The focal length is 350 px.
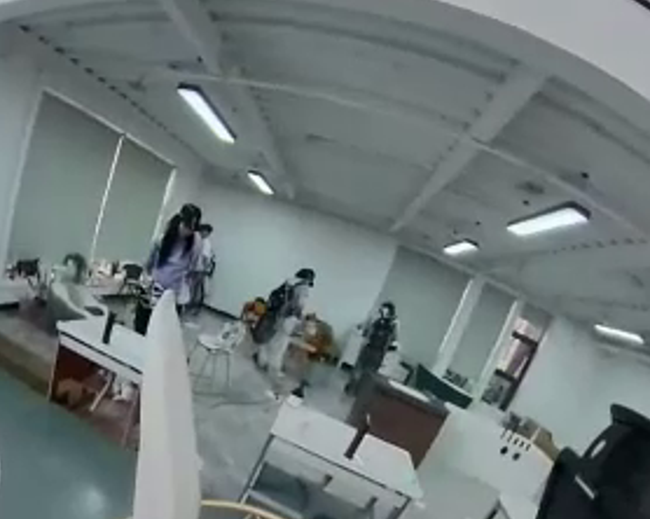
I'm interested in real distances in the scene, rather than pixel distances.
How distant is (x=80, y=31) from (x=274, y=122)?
84.45 inches

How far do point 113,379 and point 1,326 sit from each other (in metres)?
1.955

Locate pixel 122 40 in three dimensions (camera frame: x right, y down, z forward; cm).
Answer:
(-148.9, -197.1, 257.6)

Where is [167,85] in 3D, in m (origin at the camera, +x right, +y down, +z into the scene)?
(-1.475, -1.907, 3.430)

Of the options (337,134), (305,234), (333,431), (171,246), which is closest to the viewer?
(333,431)

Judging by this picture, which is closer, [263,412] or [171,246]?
[171,246]

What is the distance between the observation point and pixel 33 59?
2.549m

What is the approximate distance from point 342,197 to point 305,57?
356.7 centimetres

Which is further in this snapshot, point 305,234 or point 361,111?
point 305,234

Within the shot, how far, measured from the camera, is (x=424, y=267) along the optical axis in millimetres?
6352

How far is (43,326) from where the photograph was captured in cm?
282.8

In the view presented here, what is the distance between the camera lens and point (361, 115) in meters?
3.317

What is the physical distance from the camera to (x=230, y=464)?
2133 millimetres

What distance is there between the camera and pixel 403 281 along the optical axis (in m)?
6.368

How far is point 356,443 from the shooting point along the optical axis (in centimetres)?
139.2

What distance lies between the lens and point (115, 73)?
3.239 metres

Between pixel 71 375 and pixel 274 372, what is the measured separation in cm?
327.0
